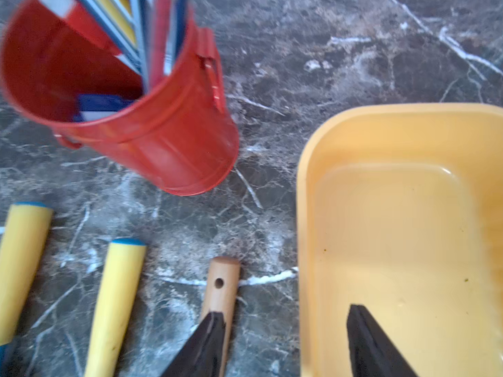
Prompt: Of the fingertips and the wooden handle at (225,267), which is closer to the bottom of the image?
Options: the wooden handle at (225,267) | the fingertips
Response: the fingertips

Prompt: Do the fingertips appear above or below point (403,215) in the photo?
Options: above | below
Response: below

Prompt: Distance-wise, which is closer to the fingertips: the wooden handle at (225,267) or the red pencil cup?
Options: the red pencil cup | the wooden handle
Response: the wooden handle

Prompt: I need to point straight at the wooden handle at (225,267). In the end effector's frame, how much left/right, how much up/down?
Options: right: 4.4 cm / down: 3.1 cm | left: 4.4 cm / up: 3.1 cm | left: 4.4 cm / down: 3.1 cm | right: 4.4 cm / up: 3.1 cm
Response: left: 4.4 cm / down: 3.1 cm

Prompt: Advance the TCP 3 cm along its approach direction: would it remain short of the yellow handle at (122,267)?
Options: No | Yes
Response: Yes

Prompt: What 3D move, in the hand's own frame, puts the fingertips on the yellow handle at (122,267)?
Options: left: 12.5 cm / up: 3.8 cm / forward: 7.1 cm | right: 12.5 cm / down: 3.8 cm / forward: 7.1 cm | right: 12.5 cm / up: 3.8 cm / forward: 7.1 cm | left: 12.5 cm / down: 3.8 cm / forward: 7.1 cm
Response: left: 12.5 cm / down: 3.8 cm / forward: 7.1 cm

